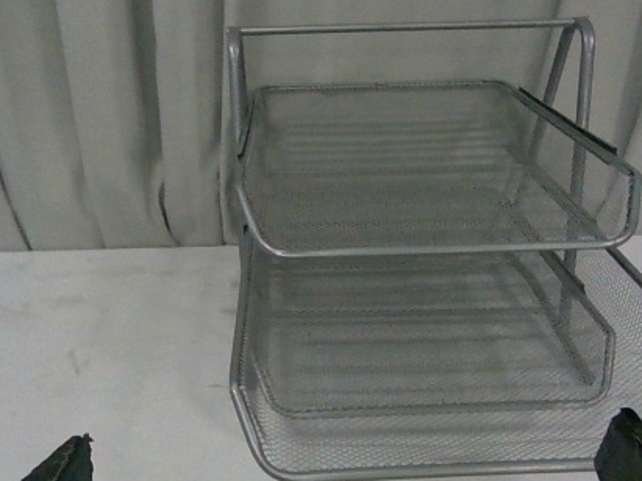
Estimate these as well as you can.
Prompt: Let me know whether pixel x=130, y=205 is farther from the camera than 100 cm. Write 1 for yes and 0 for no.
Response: 0

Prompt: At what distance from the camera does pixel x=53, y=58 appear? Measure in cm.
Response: Around 60.9 cm.

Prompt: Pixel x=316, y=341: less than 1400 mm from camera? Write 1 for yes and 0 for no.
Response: 1

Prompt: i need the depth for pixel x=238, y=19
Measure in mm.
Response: Around 597 mm.

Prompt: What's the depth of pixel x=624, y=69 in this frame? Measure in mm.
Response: Around 676 mm.

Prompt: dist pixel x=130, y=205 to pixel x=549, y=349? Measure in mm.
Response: Around 452 mm.

